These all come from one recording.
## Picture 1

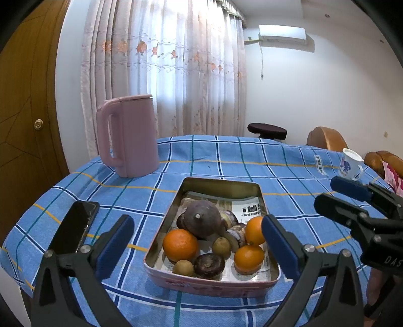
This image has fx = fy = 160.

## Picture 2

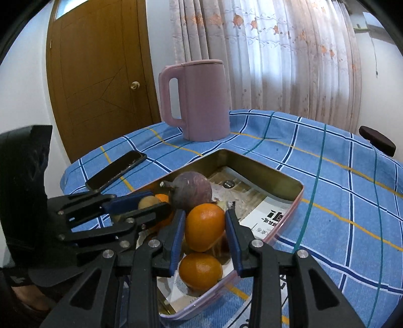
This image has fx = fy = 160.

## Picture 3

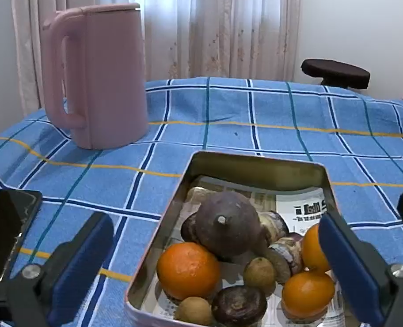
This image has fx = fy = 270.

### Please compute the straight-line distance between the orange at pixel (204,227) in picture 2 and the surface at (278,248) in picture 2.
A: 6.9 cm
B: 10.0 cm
B: 10.0 cm

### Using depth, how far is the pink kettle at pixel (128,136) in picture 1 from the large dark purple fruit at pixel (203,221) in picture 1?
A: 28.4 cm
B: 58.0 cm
A: 28.4 cm

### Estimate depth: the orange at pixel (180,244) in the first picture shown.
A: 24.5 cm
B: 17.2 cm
B: 17.2 cm

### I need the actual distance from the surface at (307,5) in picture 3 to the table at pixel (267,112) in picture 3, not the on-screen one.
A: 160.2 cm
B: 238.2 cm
B: 238.2 cm

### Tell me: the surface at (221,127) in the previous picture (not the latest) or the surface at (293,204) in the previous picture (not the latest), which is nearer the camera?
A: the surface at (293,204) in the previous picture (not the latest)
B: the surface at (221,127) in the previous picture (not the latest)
A: the surface at (293,204) in the previous picture (not the latest)

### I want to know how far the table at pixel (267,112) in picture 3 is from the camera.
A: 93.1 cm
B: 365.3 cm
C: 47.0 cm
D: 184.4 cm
C: 47.0 cm

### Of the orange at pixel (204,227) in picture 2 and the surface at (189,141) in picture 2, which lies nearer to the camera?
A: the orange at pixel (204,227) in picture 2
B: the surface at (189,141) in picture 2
A: the orange at pixel (204,227) in picture 2

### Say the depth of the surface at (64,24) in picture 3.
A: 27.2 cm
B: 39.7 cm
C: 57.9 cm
A: 27.2 cm

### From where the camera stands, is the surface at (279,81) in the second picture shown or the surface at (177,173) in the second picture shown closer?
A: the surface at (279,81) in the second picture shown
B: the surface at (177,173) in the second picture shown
B: the surface at (177,173) in the second picture shown

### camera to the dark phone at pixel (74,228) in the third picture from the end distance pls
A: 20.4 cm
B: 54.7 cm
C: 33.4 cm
A: 20.4 cm

